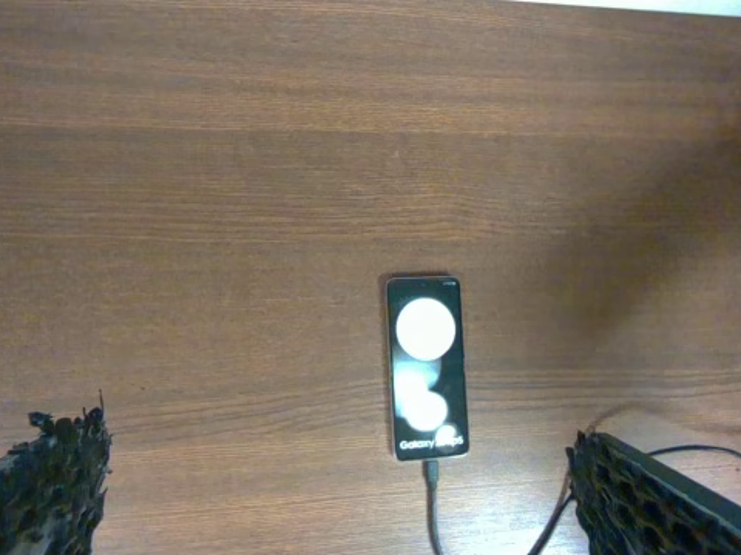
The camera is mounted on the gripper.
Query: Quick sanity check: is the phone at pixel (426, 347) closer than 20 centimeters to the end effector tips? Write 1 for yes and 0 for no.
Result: 0
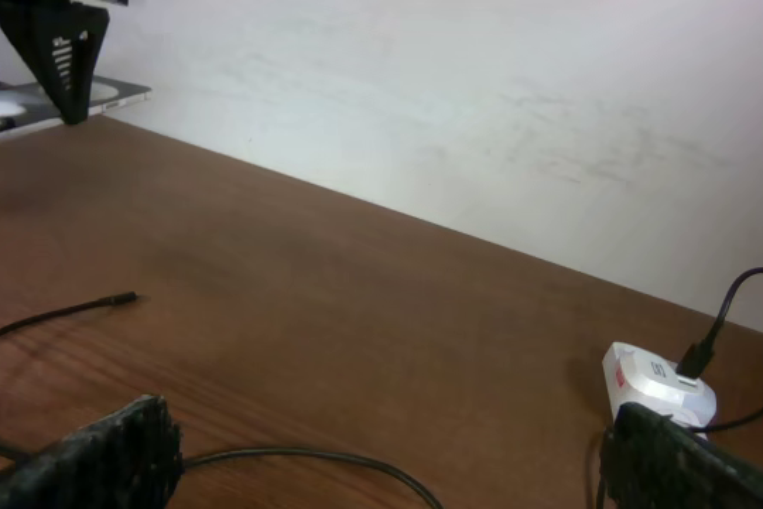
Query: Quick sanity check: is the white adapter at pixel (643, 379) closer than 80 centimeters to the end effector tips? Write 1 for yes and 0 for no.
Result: 1
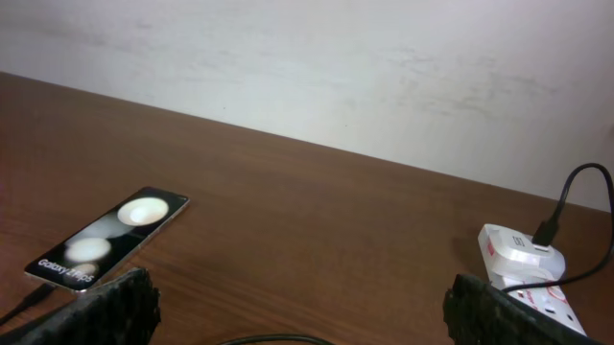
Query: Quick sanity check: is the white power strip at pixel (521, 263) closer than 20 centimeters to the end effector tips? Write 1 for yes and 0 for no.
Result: 0
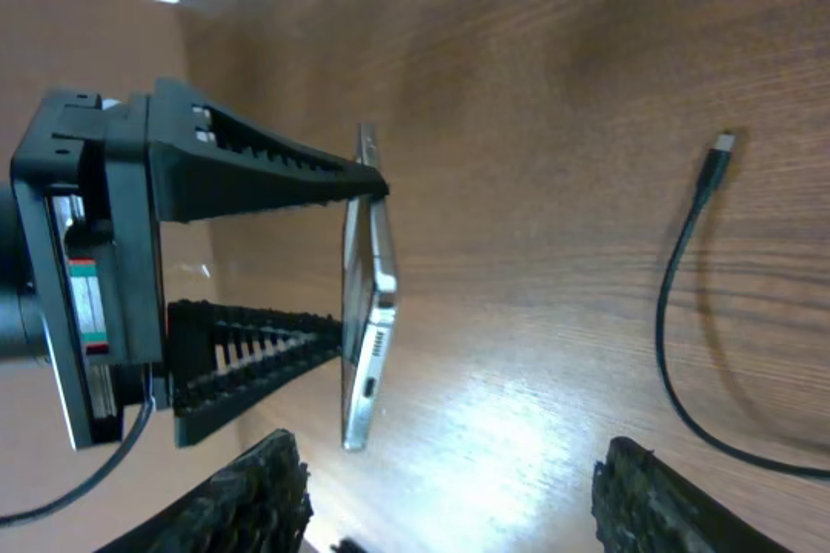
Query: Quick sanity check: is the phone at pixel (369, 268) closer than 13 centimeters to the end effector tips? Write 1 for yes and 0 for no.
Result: 1
